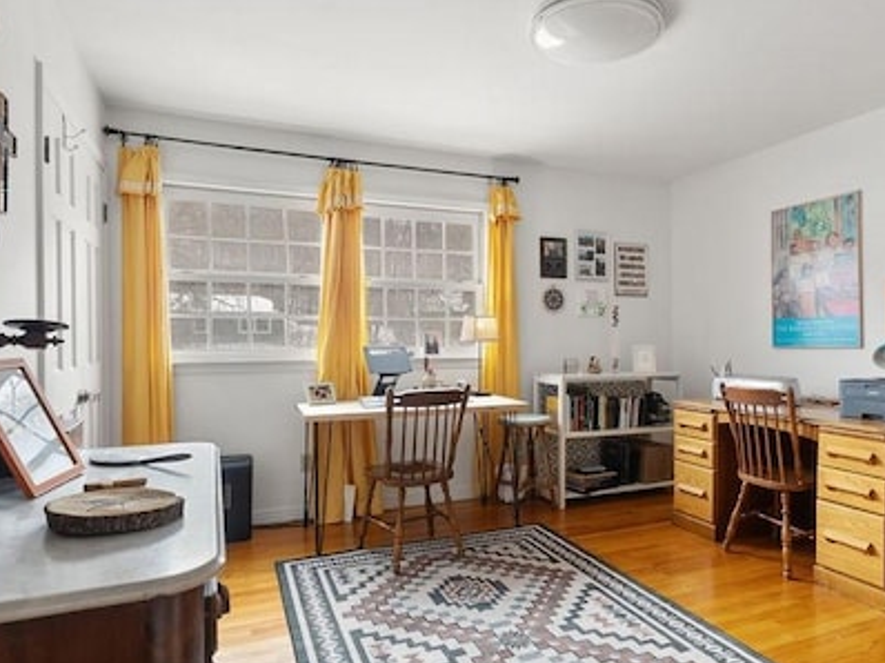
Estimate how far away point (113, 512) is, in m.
0.891
